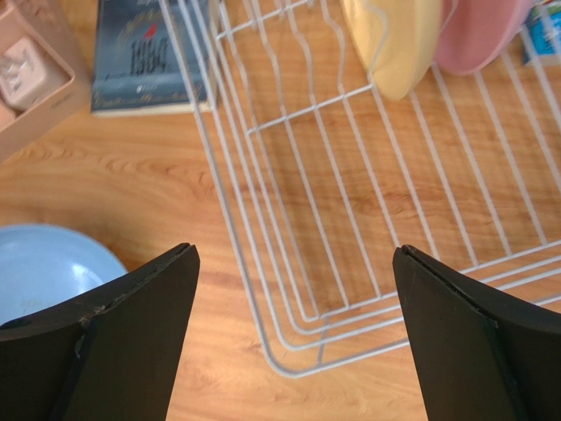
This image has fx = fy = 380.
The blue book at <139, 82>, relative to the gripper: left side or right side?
In this image, the blue book at <139, 82> sits on the gripper's left.
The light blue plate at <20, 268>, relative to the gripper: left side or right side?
In this image, the light blue plate at <20, 268> sits on the gripper's left.
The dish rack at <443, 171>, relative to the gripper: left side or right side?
In this image, the dish rack at <443, 171> sits on the gripper's right.
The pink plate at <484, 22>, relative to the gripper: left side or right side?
In this image, the pink plate at <484, 22> sits on the gripper's right.
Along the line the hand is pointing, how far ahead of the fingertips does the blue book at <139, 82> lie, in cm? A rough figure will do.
Along the gripper's pointing direction, the blue book at <139, 82> lies ahead of the fingertips by 29 cm.
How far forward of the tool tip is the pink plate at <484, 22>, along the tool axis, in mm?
Moving straight along its axis, the tool tip reaches the level of the pink plate at <484, 22> after 228 mm.
